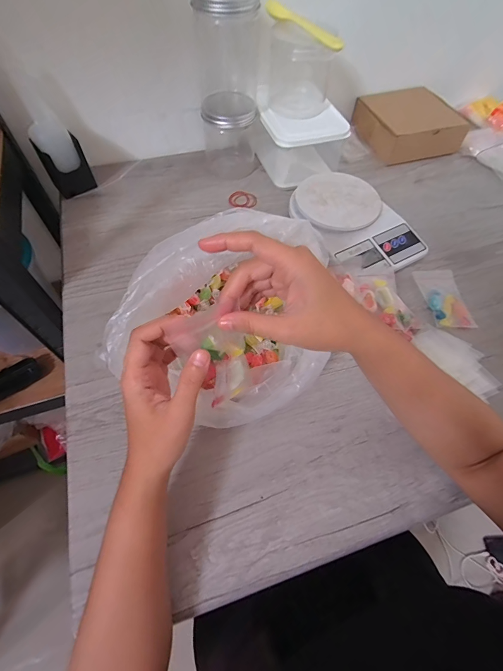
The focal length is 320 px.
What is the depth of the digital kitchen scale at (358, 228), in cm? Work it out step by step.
Endpoints: (309, 177), (399, 270)
Real size ≈ 20.2 cm
Size in pixels = √((399 − 309)² + (270 − 177)²) = 129 px
Depth = focal length × real size / size in pixels = 320 × 20.2 / 129 = 50.1 cm
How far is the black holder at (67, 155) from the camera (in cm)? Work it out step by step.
Endpoints: (43, 121), (82, 194)
Real size ≈ 13.3 cm
Size in pixels = √((82 − 43)² + (194 − 121)²) = 83 px
Depth = focal length × real size / size in pixels = 320 × 13.3 / 83 = 51.3 cm
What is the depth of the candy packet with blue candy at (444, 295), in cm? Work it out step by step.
Endpoints: (412, 273), (476, 327)
Real size ≈ 11.6 cm
Size in pixels = √((476 − 412)² + (327 − 273)²) = 84 px
Depth = focal length × real size / size in pixels = 320 × 11.6 / 84 = 44.2 cm
